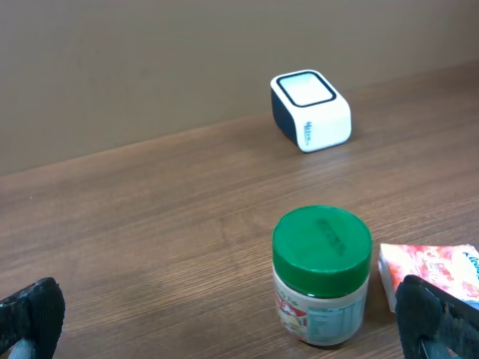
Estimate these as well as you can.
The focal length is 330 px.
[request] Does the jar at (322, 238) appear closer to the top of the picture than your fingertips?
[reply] Yes.
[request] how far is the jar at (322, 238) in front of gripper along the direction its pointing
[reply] That'd be 4.1 inches.
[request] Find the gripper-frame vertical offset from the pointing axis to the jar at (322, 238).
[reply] Move the gripper 2.2 inches down.
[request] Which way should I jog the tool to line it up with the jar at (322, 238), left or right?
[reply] Right, as far as I can tell.
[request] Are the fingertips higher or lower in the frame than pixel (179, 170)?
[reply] In the frame, the fingertips appear lower than pixel (179, 170).
